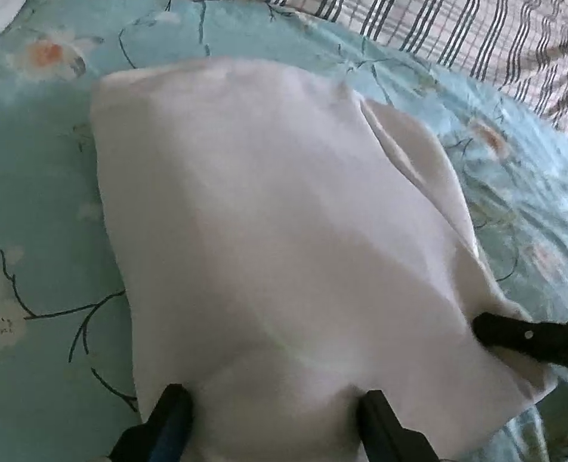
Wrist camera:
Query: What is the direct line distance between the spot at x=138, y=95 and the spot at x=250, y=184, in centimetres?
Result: 8.8 centimetres
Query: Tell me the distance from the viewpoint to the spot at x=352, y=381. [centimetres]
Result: 12.1 centimetres
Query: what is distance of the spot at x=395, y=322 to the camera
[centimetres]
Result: 15.0 centimetres
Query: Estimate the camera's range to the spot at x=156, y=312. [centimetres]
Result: 12.5 centimetres
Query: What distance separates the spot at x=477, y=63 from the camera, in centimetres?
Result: 56.1 centimetres
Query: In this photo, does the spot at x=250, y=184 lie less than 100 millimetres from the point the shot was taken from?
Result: No
